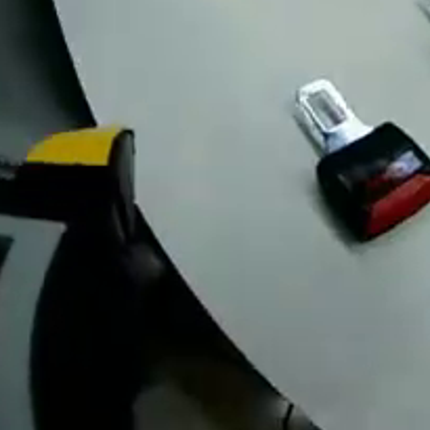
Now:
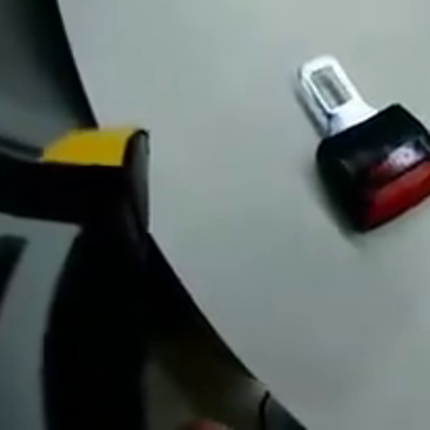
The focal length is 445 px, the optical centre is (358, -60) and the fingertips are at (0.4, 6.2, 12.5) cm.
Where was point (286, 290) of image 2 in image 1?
[294, 301]
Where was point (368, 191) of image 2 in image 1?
[365, 204]
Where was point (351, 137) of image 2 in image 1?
[348, 154]
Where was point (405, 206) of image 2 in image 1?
[401, 217]
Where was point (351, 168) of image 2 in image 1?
[348, 183]
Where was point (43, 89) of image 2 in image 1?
[53, 118]
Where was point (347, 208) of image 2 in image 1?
[347, 221]
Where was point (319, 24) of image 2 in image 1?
[314, 49]
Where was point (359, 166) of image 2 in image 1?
[356, 180]
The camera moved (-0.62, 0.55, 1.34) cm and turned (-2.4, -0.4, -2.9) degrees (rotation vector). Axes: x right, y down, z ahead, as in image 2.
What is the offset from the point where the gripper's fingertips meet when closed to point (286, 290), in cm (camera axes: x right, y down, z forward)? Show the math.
In image 1: (294, 301)
Lens distortion: too large to triangulate
Depth by eye ≈ 14.7 cm
Right of the camera ≈ -3.1 cm
Down from the camera ≈ 15.2 cm
From the fingertips = (right, down, depth) - fingertips = (-3.1, 15.2, 14.7) - (0.4, 6.2, 12.5) = (-3.5, 9.0, 2.2) cm
Is that point where the fingertips would close? no
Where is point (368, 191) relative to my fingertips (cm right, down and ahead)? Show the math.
In image 1: (365, 204)
Lens distortion: too large to triangulate
Depth by eye ≈ 16.3 cm
Right of the camera ≈ 0.4 cm
Down from the camera ≈ 10.4 cm
From the fingertips = (right, down, depth) - fingertips = (0.4, 10.4, 16.3) - (0.4, 6.2, 12.5) = (0.0, 4.2, 3.8) cm
Is that point where the fingertips would close? no
